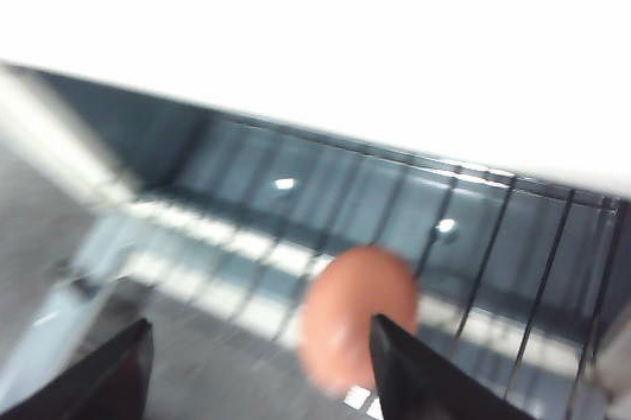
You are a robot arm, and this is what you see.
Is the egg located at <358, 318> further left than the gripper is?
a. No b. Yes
a. No

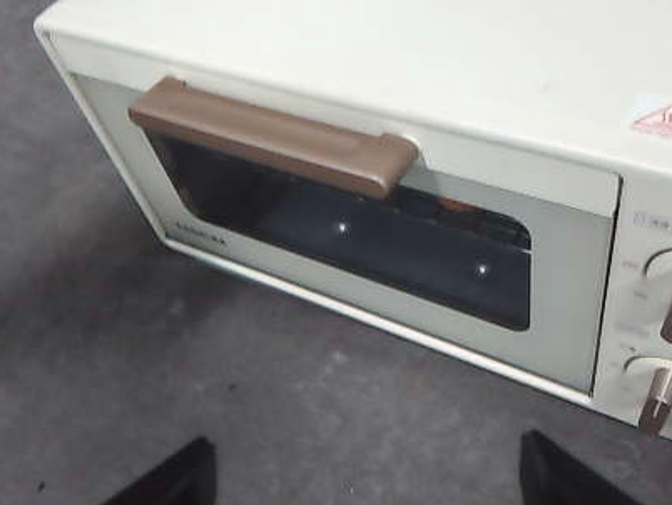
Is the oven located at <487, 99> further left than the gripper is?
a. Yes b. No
b. No

